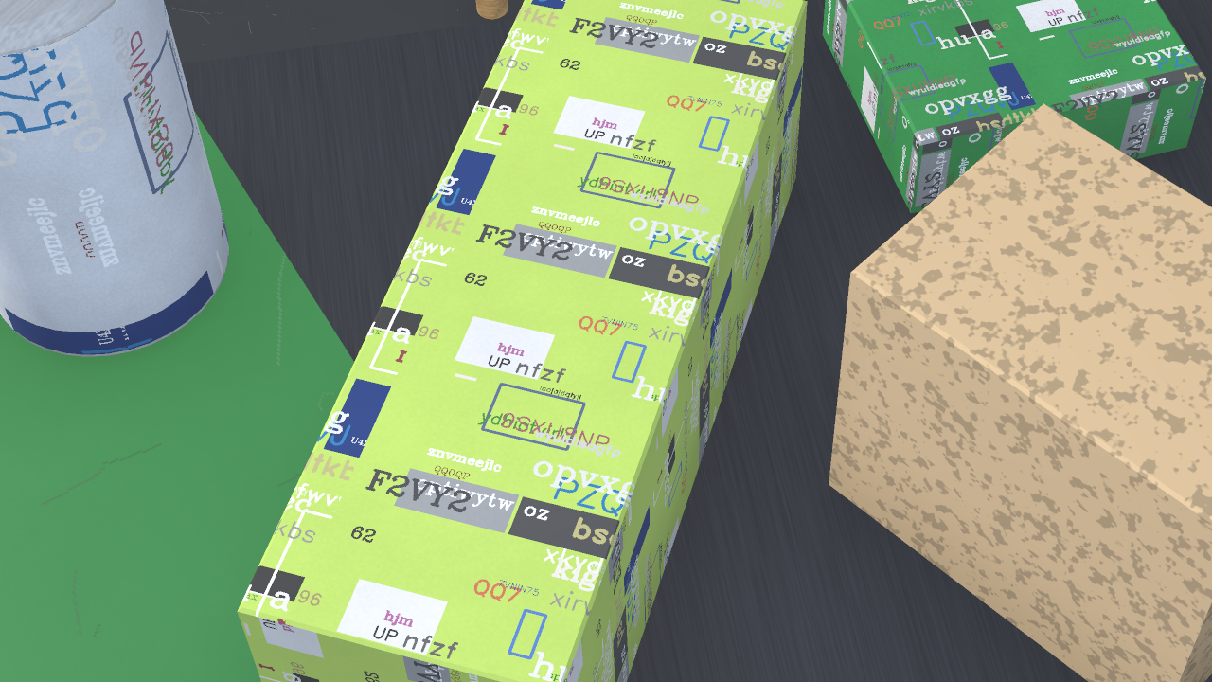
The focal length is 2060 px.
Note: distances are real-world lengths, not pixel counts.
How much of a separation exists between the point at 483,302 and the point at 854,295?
0.09 metres

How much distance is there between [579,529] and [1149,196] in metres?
0.15

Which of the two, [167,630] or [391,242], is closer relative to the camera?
[167,630]

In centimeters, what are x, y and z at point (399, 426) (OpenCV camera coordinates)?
(-4.6, 1.9, 45.7)

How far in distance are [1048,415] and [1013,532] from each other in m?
0.05

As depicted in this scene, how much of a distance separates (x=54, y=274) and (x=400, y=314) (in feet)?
0.35

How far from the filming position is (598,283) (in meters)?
0.48

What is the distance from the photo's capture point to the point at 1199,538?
1.388ft

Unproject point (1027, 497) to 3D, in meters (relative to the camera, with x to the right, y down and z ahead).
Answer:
(0.094, 0.035, 0.462)

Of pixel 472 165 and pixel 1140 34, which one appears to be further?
pixel 1140 34

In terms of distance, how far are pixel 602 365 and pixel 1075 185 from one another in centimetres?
11.5

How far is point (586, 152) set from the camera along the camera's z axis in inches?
19.84

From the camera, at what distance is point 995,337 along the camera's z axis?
44.6 cm

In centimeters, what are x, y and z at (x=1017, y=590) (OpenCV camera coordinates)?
(9.8, 5.9, 49.0)

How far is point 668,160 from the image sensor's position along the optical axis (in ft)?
1.65

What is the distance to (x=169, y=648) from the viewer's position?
50.5 centimetres

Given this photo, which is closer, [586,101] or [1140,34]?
[586,101]

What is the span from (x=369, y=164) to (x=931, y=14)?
6.57 inches

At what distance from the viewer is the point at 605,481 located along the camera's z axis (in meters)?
0.45

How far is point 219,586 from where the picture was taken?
1.690 feet

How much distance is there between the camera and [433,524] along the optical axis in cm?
44.1
